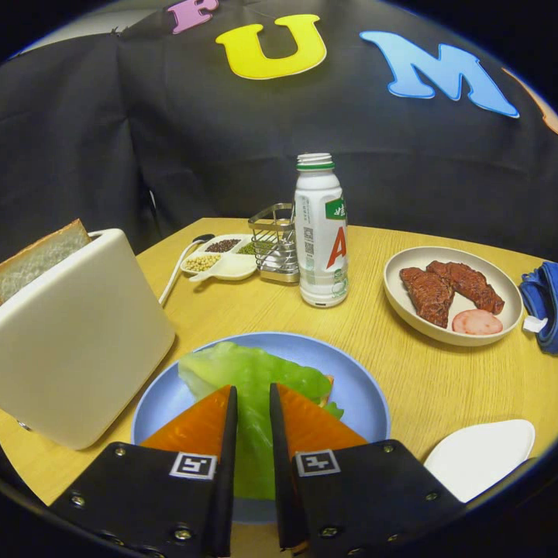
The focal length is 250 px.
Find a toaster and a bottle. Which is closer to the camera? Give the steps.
Toaster: pixel (68, 349), depth ≈ 15.3 cm
Bottle: pixel (321, 232), depth ≈ 25.2 cm
Comparison: 15.3 < 25.2
Answer: toaster
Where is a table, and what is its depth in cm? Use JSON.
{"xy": [428, 380], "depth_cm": 17.3}
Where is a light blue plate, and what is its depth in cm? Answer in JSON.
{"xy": [359, 387], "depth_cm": 17.2}
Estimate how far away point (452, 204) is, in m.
0.383
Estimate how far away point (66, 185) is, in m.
0.552
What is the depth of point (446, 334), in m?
0.185
